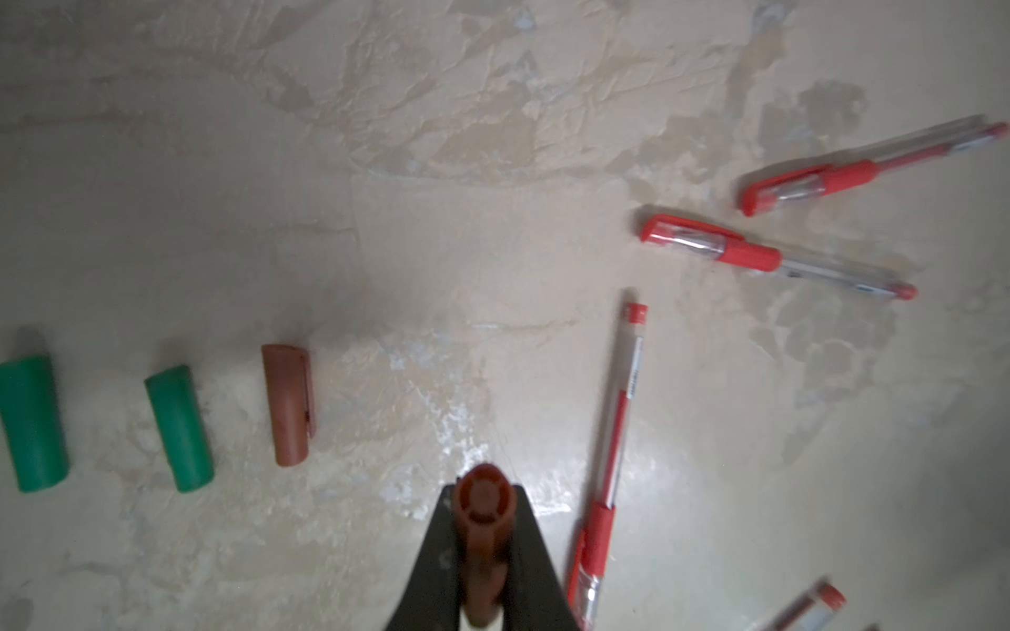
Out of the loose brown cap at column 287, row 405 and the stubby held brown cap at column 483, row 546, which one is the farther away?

The farther one is the loose brown cap.

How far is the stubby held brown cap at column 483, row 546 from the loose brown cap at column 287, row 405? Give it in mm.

Straight line: 94 mm.

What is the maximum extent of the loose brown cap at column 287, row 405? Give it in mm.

Around 43 mm, longest side.

